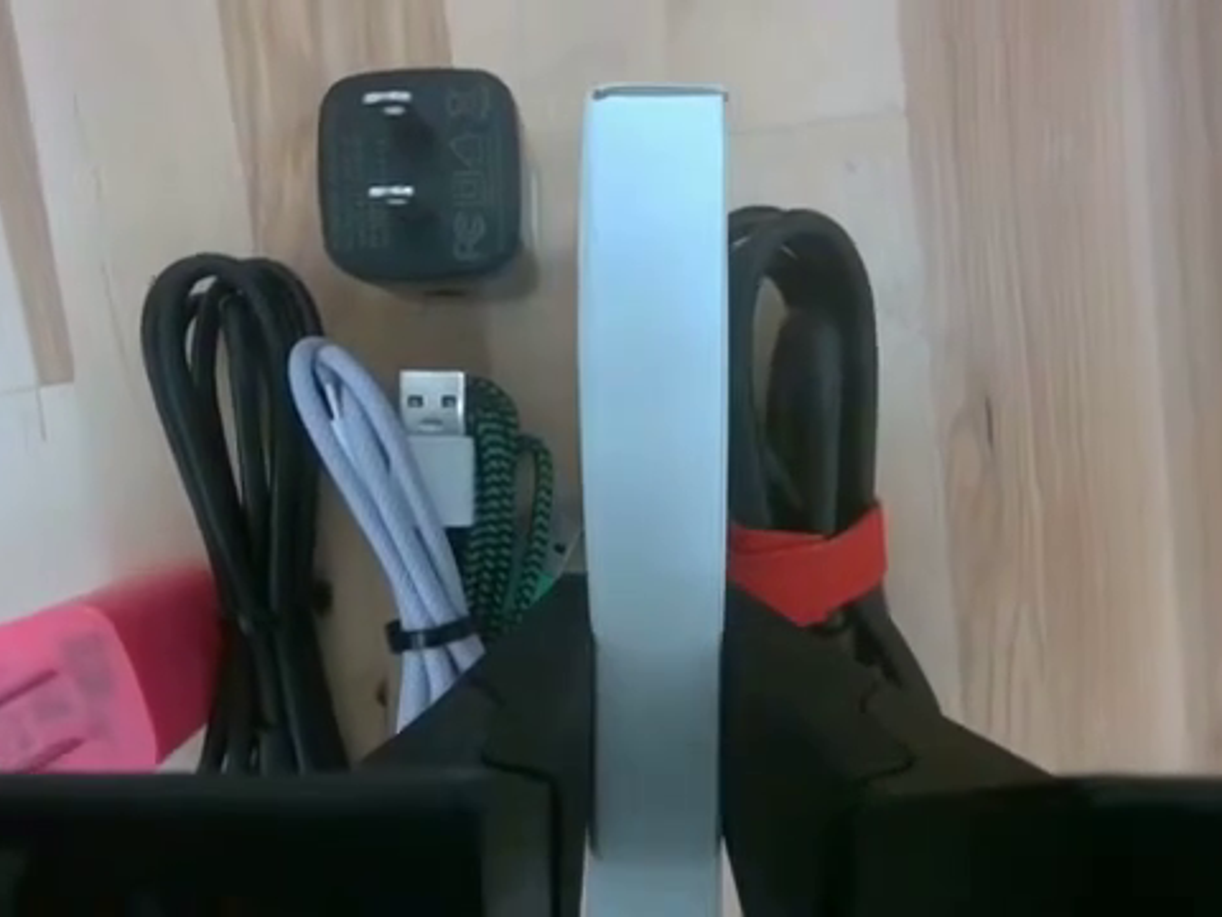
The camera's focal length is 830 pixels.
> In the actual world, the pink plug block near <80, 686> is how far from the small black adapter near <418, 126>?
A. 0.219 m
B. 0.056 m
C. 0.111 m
C
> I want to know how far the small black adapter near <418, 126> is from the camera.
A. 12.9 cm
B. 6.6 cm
A
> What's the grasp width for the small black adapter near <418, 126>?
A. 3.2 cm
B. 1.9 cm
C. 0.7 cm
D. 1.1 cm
A
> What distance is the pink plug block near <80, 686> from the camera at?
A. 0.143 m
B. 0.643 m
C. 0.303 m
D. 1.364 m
A
